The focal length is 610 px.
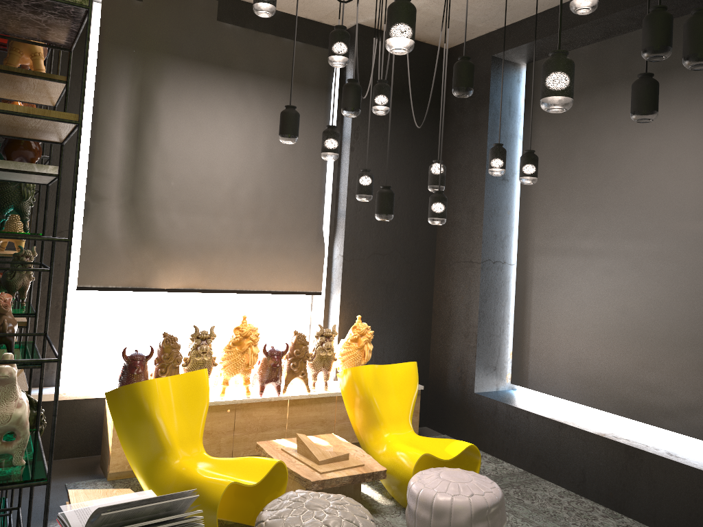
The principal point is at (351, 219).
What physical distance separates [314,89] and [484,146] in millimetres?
1718

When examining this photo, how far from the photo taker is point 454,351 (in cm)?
594

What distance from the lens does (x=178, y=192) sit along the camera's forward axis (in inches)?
203

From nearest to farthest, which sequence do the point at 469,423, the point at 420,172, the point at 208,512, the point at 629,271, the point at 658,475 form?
the point at 208,512
the point at 658,475
the point at 629,271
the point at 469,423
the point at 420,172

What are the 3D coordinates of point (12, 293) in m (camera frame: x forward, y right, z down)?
(2.69, -1.50, 0.33)

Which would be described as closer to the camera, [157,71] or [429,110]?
[157,71]

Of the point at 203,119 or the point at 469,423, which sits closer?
the point at 203,119

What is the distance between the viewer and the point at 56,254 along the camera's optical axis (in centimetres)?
468

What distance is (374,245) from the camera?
5.92 meters

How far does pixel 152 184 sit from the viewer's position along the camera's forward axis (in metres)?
5.04

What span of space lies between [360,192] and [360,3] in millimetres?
2012

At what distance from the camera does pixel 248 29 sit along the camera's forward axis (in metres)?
5.52

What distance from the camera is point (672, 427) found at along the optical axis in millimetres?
4461

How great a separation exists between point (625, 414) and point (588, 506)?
80 cm

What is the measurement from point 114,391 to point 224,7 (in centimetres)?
340

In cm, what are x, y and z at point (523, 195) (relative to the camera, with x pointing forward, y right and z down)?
(590, 167, -24)

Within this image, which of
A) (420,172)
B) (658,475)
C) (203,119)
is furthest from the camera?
(420,172)

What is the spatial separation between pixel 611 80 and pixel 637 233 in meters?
1.33

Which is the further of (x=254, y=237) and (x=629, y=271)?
(x=254, y=237)

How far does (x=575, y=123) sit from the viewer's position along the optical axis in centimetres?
544

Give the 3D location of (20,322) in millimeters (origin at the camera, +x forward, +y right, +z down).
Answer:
(2974, -1619, 506)

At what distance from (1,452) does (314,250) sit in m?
4.16

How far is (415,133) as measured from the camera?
20.3ft
